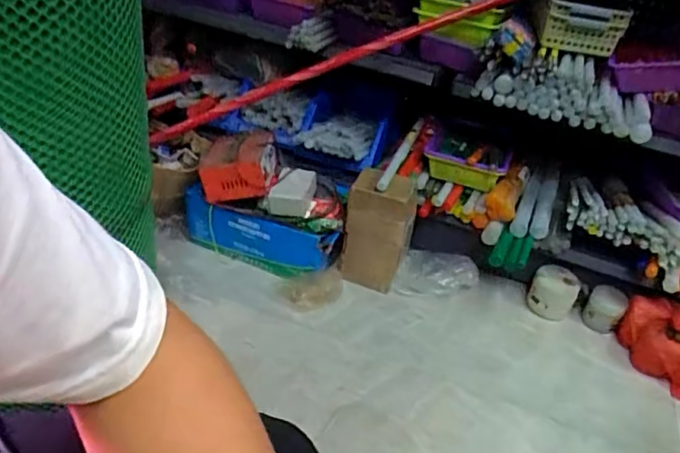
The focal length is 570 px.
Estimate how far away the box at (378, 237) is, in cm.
129.0
